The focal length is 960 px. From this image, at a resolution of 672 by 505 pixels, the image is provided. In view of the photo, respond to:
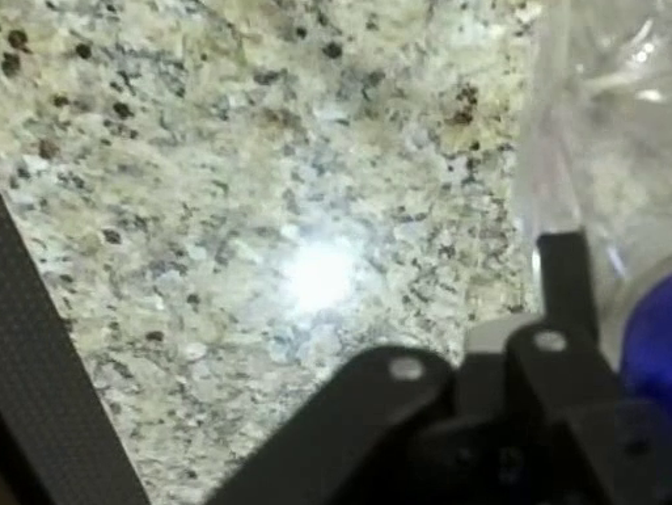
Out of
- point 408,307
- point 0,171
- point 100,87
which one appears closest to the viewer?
point 100,87

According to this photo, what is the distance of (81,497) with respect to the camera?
2.283m

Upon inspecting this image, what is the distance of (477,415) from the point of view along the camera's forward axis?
0.118 meters

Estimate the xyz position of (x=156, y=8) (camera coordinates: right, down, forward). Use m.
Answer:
(-0.057, -0.080, 0.329)

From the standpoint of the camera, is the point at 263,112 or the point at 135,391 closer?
the point at 263,112

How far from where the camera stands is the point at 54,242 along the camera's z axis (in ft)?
1.330

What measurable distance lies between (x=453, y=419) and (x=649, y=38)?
81mm

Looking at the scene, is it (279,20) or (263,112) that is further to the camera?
(263,112)

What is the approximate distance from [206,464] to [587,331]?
1.309ft

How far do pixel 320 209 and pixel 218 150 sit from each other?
0.044 m

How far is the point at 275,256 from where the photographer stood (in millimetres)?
402

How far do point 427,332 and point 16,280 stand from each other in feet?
5.030

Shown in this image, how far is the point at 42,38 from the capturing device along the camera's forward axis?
0.342 m

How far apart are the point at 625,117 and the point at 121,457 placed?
6.999ft

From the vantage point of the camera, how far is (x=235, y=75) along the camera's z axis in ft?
1.128

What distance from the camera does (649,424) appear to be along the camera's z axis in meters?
0.097

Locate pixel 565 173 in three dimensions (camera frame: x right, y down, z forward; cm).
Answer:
(3.8, -1.3, 15.5)

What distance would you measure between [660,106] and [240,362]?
0.321 metres

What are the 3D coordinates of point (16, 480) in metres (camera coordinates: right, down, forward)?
(-0.615, 0.450, 2.111)

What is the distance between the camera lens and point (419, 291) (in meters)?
0.410

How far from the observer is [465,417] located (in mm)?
118

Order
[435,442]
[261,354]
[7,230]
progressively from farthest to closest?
[7,230] → [261,354] → [435,442]

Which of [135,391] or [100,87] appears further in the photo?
[135,391]
